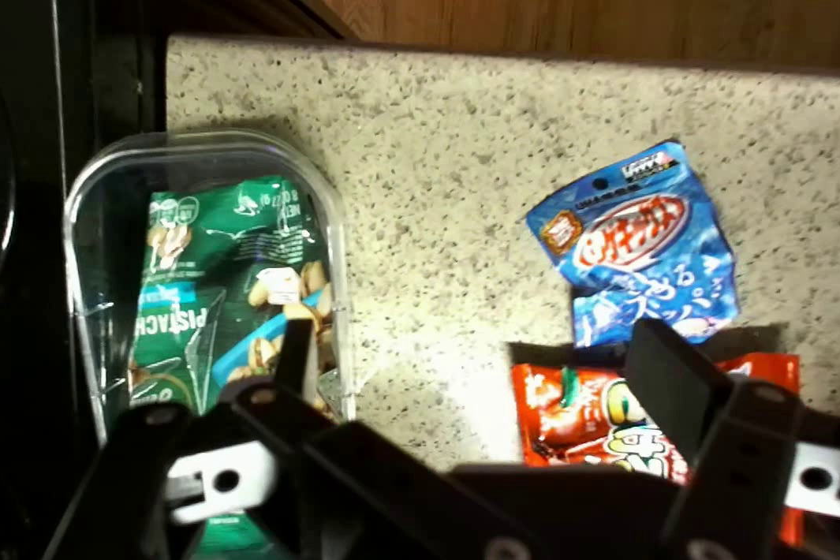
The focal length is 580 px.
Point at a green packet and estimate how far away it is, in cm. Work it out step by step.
Pixel: (236, 270)
Endpoints: (138, 299), (331, 290)
Size in the image = sqrt((331 - 138)^2 + (299 - 290)^2) = 193 px
Real size: about 9.4 cm
Distance from the camera = focal length * real size / size in the image = 580 * 9.4 / 193 = 28.2 cm
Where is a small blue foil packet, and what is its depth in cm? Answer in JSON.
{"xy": [625, 225], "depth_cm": 28.4}
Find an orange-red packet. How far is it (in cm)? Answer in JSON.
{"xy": [587, 424], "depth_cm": 31.0}
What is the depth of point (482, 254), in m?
0.319
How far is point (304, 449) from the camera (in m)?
0.093
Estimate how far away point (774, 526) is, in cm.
7.5
